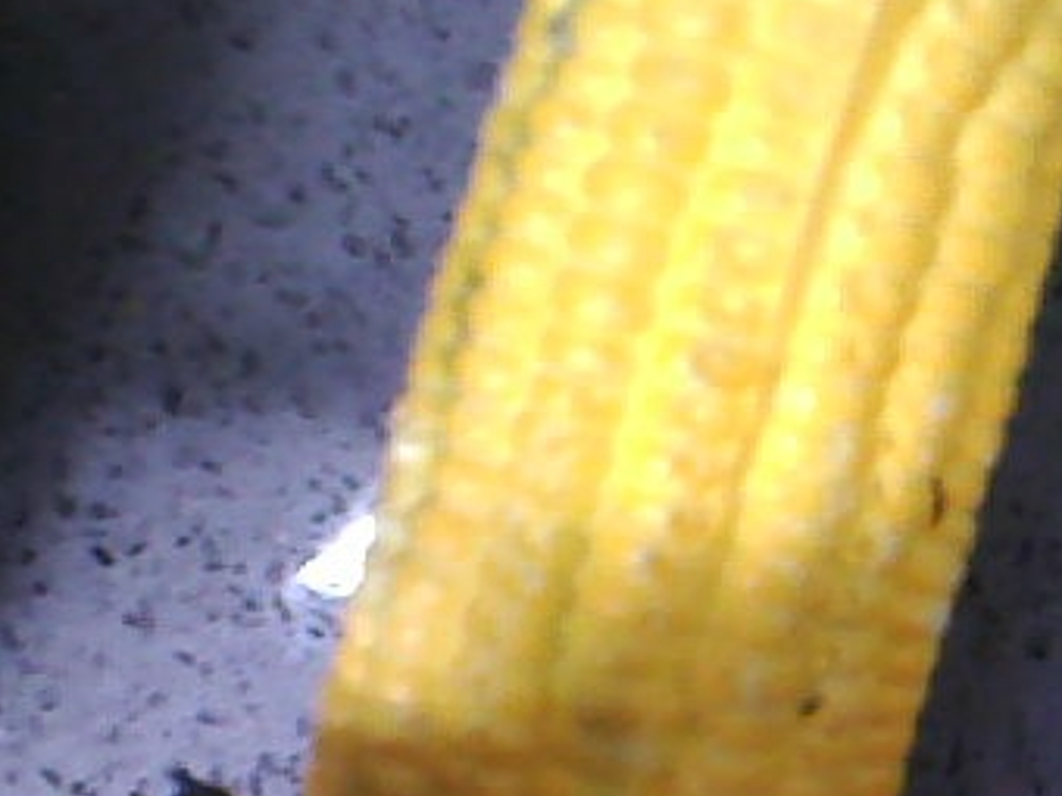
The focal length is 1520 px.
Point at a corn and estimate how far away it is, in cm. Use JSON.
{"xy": [726, 338], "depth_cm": 10.4}
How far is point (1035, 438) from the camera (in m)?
0.143
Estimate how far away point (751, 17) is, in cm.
10.2
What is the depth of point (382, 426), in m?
0.157
